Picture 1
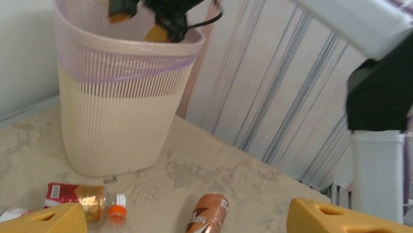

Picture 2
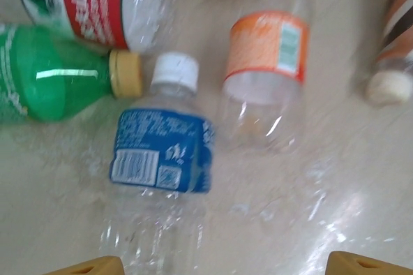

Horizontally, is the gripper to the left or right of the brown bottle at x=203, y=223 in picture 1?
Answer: left
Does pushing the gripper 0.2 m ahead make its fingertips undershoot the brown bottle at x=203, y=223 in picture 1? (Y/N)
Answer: Y.
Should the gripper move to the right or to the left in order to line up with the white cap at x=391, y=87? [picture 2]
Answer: right
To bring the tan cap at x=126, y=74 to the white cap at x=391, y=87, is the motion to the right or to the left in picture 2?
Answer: right
